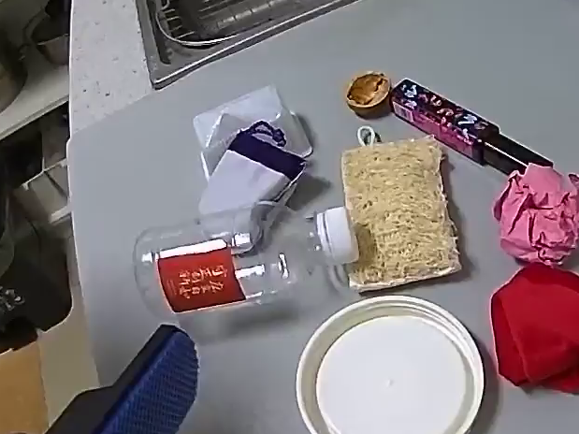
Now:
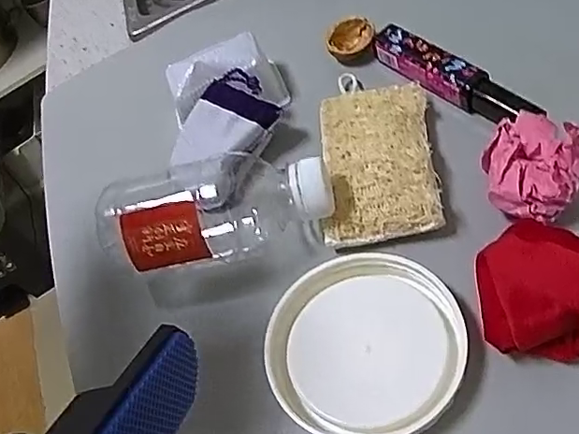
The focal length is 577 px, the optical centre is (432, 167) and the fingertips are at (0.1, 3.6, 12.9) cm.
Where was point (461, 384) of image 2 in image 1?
[478, 414]
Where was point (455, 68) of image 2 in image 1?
[467, 123]
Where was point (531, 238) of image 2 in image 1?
[540, 281]
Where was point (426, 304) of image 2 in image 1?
[444, 342]
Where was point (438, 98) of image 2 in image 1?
[452, 151]
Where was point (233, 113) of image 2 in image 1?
[260, 164]
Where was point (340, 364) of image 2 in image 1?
[365, 396]
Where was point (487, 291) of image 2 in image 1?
[501, 329]
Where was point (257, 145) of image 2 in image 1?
[283, 194]
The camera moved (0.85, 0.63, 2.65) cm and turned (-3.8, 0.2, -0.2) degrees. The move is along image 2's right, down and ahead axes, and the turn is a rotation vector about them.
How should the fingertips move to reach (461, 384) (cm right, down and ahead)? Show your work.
In image 1: (478, 414)
Lens distortion: too large to triangulate
Estimated depth: about 25.9 cm
Right of the camera: about 1.4 cm
Down from the camera: about 10.3 cm
Offset = (right, down, depth) - fingertips = (1.4, 10.3, 25.9) - (0.1, 3.6, 12.9) = (1.3, 6.7, 13.0) cm
If I closed now, would that point be between the fingertips? no
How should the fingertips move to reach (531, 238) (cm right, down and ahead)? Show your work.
In image 1: (540, 281)
Lens distortion: small
With the camera's turn undone = (540, 281) rotated by (3.8, -0.2, 0.2) degrees = (536, 242)
Shift in x = 536 - 531 = 5 px, too small to triangulate
Estimated depth: about 26.0 cm
Right of the camera = (x - centre x) * depth / focal length = (531 - 432) * 26.0 / 577 = 4.5 cm
Down from the camera = (y - centre y) * depth / focal length = (238 - 167) * 26.0 / 577 = 3.2 cm
Offset = (right, down, depth) - fingertips = (4.5, 3.2, 26.0) - (0.1, 3.6, 12.9) = (4.4, -0.4, 13.1) cm
If I closed now, would that point be between the fingertips? no
